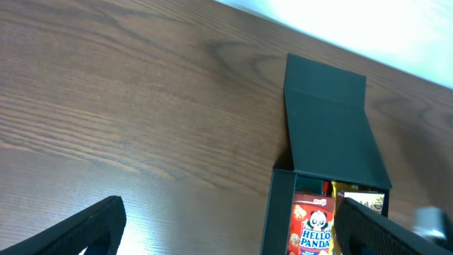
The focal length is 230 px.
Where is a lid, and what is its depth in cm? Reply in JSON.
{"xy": [334, 147], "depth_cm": 42.1}
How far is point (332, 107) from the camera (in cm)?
48.0
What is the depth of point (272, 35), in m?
0.48
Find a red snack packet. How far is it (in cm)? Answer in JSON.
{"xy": [312, 216], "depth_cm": 35.8}
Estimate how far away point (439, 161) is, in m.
0.55
